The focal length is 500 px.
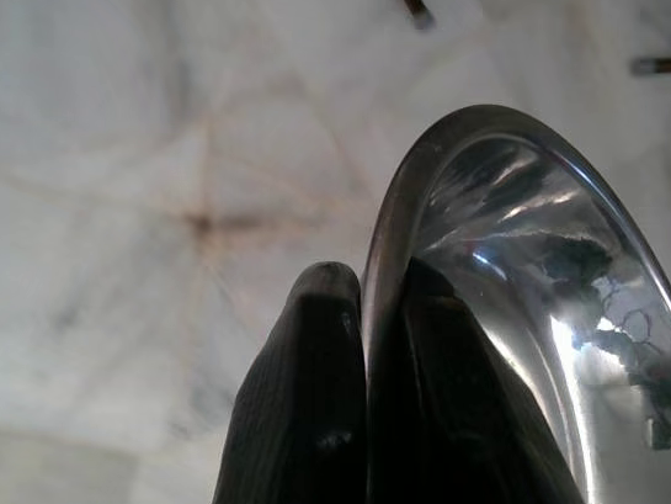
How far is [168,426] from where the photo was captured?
0.66 metres

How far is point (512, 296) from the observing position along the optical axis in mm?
180

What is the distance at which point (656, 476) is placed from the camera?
0.570ft

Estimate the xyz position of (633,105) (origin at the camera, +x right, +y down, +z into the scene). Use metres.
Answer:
(0.481, -0.237, 0.806)

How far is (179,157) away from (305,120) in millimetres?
191

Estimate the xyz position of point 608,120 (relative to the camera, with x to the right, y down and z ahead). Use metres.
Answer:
(0.439, -0.211, 0.801)

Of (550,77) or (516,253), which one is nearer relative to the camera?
(516,253)

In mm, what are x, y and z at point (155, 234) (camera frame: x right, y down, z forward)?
(-248, -23, 687)

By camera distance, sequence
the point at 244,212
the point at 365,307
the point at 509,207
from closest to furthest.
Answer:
1. the point at 365,307
2. the point at 509,207
3. the point at 244,212

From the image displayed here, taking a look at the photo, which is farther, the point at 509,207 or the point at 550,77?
the point at 550,77

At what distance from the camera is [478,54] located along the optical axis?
794 millimetres

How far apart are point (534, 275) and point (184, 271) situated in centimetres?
57.5

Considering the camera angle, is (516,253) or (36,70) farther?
(36,70)

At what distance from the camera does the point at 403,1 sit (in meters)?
0.80

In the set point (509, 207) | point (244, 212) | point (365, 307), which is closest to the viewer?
point (365, 307)

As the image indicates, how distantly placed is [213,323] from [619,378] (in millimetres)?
567

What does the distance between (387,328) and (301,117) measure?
2.290ft

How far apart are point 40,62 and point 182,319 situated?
473 mm

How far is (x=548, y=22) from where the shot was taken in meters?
0.81

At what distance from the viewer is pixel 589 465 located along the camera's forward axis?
0.18 m

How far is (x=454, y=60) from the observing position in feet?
2.60

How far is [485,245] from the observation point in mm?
169

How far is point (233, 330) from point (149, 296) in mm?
123
